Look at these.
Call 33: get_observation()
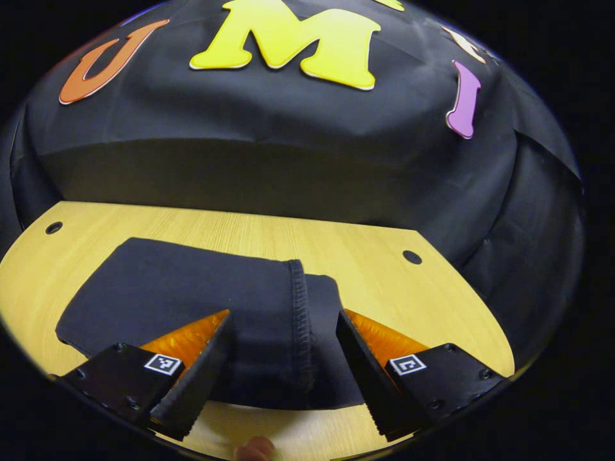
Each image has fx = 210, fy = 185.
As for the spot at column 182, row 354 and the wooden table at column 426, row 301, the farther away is the wooden table at column 426, row 301.
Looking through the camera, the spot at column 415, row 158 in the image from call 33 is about 36 cm away.
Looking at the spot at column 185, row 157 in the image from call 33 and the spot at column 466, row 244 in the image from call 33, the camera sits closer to the spot at column 185, row 157 in the image from call 33.
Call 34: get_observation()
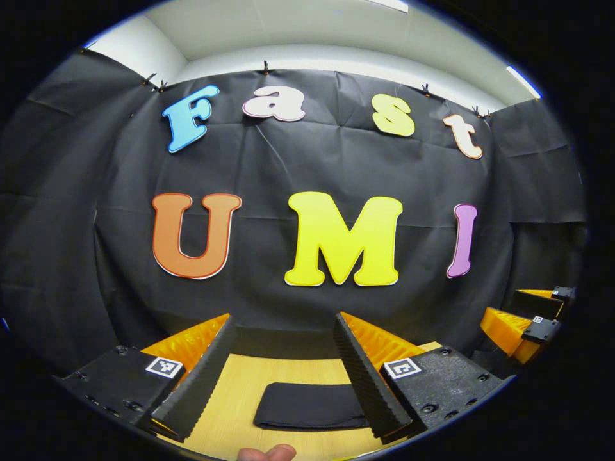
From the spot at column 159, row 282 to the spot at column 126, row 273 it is 14 cm.
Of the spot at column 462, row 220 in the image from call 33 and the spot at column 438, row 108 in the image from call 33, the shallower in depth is the spot at column 438, row 108 in the image from call 33.
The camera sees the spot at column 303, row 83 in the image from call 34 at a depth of 58 cm.
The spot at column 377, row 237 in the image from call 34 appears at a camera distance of 53 cm.
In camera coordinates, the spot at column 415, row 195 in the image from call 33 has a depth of 42 cm.
